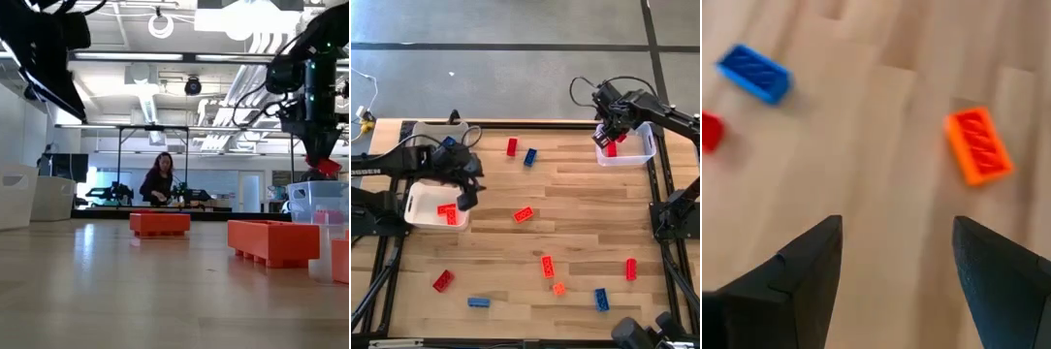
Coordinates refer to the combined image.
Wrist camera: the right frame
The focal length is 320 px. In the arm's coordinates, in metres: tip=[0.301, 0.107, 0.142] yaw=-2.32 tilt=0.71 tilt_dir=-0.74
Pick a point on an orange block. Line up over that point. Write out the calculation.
Orange block: at (979, 145)
Where the gripper would land: (889, 269)
Offset right in the picture ≈ 0.079 m
Offset up in the picture ≈ 0.101 m
Picture right, in the arm's axes = (cos(yaw), sin(yaw)) = (cos(-2.32), sin(-2.32)) = (-0.681, -0.732)
Picture up, in the arm's axes = (-sin(yaw), cos(yaw)) = (0.732, -0.681)
Move = offset right × picture right + offset up × picture up = 0.079 × (-0.681, -0.732) + 0.101 × (0.732, -0.681) = (0.020, -0.127) m
Goal = tip + move = (0.301, 0.107) + (0.020, -0.127) = (0.321, -0.020) m
Length of the move = √(0.020² + (-0.127)²) = 0.129 m
Lined up before the move (within 0.02 m)? 0.129 ≥ 0.02, so no
